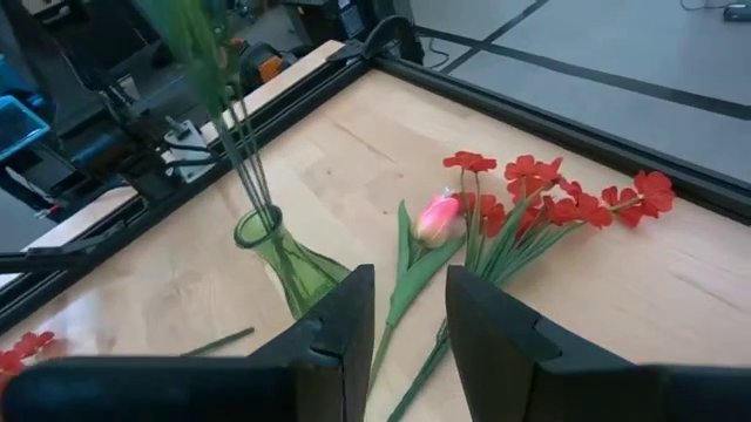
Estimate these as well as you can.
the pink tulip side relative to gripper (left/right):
right
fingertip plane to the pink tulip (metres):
0.209
